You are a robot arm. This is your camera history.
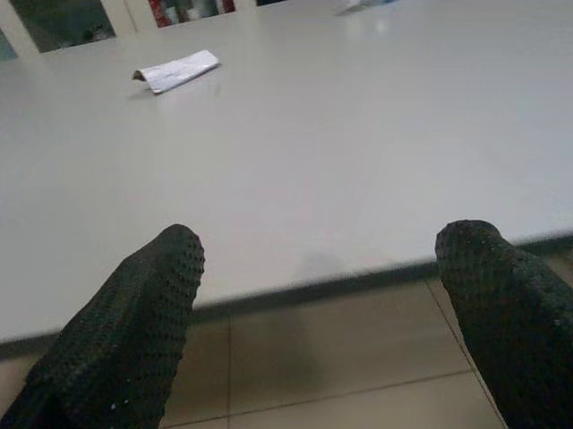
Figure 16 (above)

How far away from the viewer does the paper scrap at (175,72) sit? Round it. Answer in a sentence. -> The depth at the paper scrap at (175,72) is 43 cm.
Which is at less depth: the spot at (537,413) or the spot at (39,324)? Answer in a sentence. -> Out of the spot at (537,413) and the spot at (39,324), closest to the camera is the spot at (537,413).
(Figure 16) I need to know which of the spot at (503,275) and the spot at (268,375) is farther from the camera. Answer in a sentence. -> Measured from the camera, the farther of the spot at (503,275) and the spot at (268,375) is the spot at (268,375).
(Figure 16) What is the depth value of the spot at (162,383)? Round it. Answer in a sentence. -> The range from the camera to the spot at (162,383) is 7 cm.
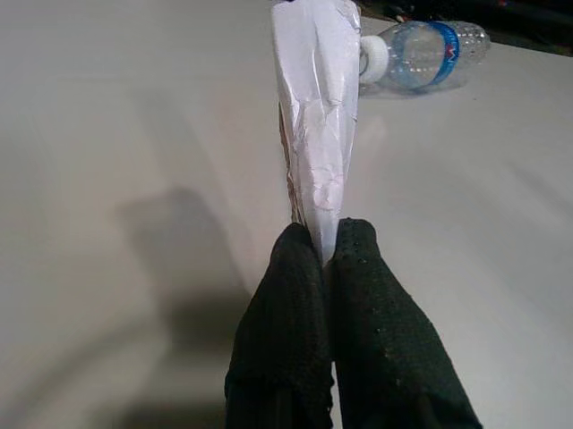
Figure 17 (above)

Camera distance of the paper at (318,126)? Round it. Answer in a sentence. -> Seen from the camera, the paper at (318,126) lies at a depth of 9 cm.
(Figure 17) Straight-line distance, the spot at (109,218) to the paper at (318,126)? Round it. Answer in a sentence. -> The estimated distance from the paper at (318,126) to the spot at (109,218) is 9 cm.
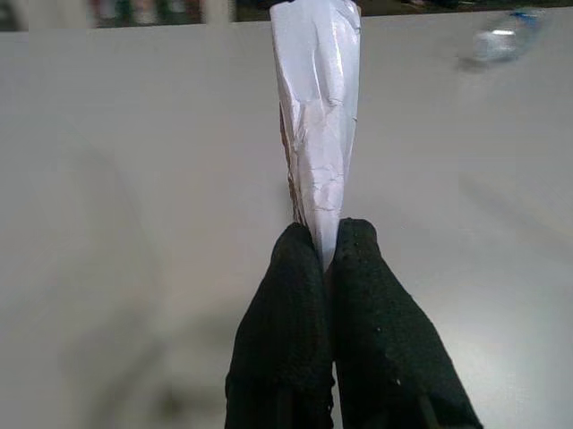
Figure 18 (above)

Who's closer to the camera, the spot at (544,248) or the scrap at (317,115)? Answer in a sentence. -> Looking at the spot at (544,248) and the scrap at (317,115), the camera sits closer to the scrap at (317,115).
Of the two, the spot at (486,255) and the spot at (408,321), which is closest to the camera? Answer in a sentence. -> The spot at (486,255) and the spot at (408,321) differ in depth, and the closer of them is the spot at (408,321).
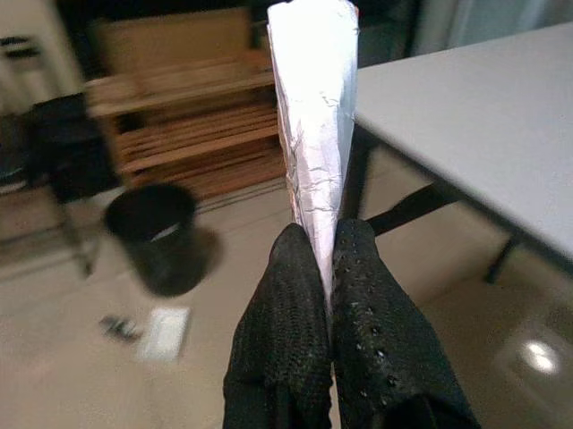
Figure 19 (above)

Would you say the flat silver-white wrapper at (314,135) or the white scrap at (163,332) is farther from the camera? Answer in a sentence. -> Looking at the flat silver-white wrapper at (314,135) and the white scrap at (163,332), the one further back is the white scrap.
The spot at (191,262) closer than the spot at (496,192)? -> No
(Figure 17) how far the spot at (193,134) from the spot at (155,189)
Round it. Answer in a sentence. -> The Euclidean distance from the spot at (193,134) to the spot at (155,189) measures 4 cm.
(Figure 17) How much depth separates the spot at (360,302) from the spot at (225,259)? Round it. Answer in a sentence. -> The depth gap between the spot at (360,302) and the farther spot at (225,259) is 8 cm.
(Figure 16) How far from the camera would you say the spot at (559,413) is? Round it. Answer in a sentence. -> The spot at (559,413) is at a depth of 6 cm.
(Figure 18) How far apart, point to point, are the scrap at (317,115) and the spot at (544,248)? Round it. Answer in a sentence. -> The direct distance between the scrap at (317,115) and the spot at (544,248) works out to 20 cm.
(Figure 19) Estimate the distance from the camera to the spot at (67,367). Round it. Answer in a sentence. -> The camera sees the spot at (67,367) at a depth of 90 cm.
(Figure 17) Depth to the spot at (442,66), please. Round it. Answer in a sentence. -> Along the camera's viewing axis, the spot at (442,66) is 30 cm out.
